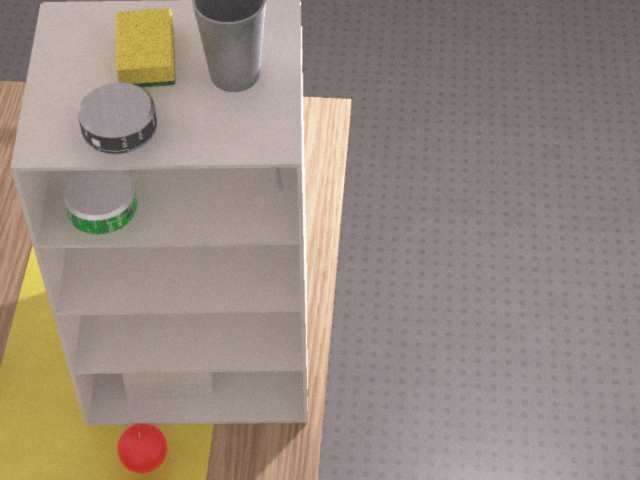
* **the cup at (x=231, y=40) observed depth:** 140 centimeters
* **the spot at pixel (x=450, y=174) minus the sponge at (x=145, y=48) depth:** 163 centimeters
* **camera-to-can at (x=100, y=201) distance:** 150 centimeters
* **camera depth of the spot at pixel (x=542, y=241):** 297 centimeters
